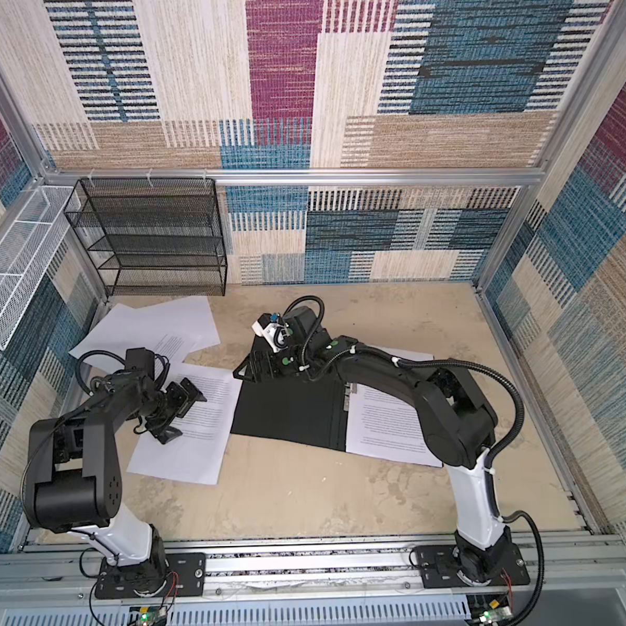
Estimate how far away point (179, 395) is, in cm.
85.2
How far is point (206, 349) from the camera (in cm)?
108.6
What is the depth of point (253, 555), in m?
0.779
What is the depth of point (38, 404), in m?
0.937
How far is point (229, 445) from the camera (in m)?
0.910
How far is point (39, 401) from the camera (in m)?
0.938
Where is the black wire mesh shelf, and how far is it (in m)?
(142, 237), 1.121 m
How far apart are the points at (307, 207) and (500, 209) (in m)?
0.526
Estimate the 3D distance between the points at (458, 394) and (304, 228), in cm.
67.4
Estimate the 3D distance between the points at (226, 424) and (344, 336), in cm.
38.3
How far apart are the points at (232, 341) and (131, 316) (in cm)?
32.9
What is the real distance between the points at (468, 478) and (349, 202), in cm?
73.8
